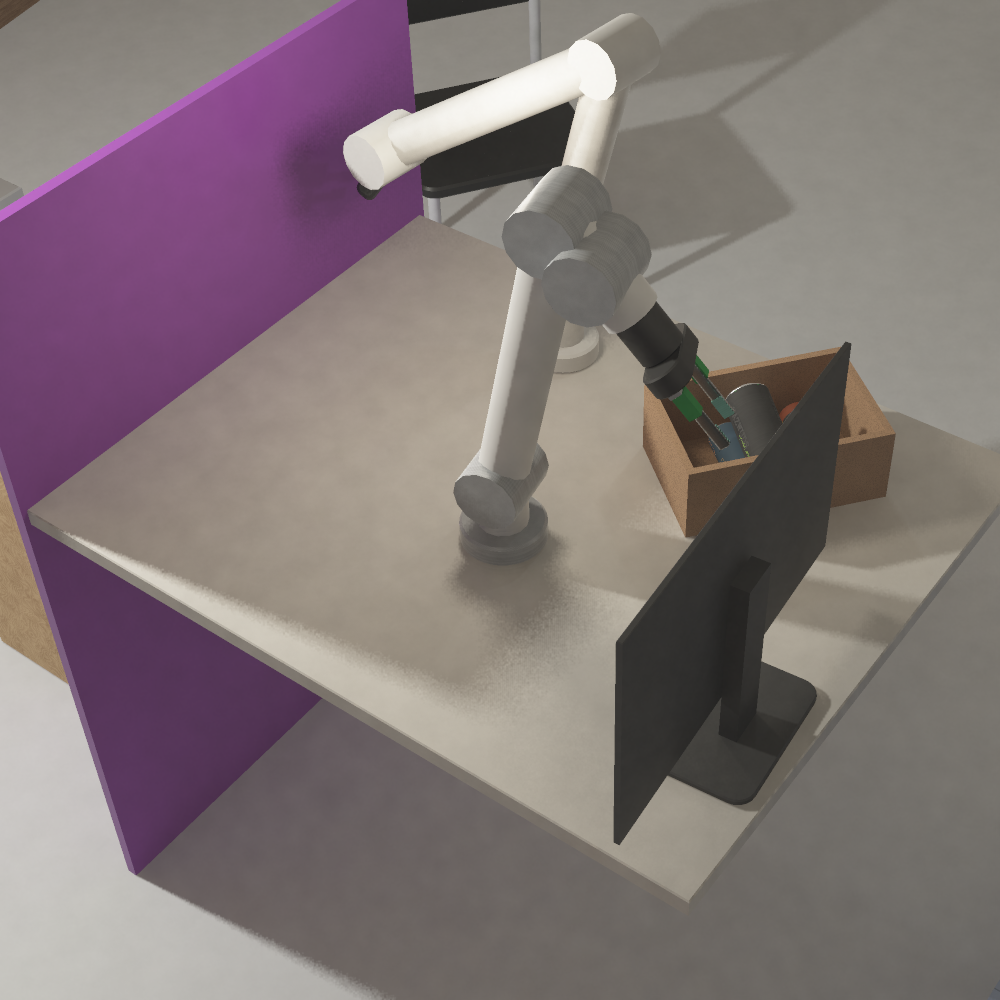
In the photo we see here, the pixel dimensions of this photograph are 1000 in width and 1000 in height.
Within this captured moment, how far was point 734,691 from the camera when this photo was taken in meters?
2.094

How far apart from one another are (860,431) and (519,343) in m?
0.616

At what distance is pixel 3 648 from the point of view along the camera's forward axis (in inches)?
140.20

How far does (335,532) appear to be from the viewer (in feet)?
8.090

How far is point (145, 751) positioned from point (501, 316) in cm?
98.0

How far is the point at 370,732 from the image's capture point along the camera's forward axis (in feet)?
11.041

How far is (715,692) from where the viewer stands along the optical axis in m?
2.090

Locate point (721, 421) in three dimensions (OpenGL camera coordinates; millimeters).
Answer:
(327, 116, -2563)

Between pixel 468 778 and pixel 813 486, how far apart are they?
0.561 m

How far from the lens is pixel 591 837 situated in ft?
6.798

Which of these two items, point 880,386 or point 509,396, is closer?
point 509,396

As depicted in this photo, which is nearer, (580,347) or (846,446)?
(846,446)

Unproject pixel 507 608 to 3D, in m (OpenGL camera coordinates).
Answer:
(0.010, -0.147, -2.347)

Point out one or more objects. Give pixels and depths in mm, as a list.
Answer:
- monitor (716, 625): 1994 mm

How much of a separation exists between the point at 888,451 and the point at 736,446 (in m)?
0.214

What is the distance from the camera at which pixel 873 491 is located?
8.079 ft

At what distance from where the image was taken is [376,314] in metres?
2.830

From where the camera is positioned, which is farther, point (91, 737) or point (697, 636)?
point (91, 737)
